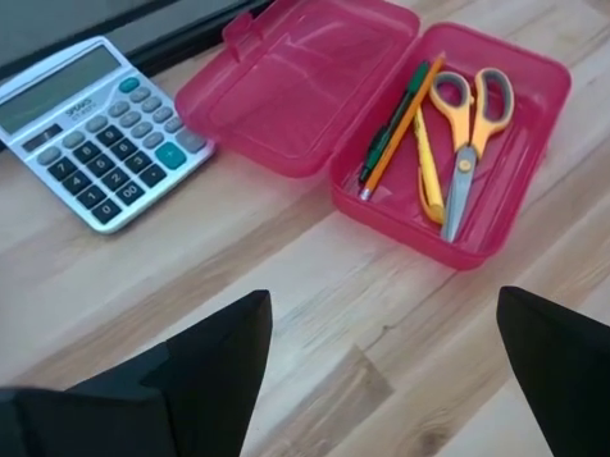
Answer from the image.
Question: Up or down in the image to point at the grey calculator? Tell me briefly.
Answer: Up, in its own frame.

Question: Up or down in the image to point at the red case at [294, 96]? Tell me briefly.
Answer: Up, in its own frame.

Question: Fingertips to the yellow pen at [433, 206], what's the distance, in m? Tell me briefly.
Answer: 0.221 m from the fingertips.

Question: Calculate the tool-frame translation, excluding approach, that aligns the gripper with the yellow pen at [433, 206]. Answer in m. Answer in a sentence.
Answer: You'd move 0.057 m right and 0.033 m down.

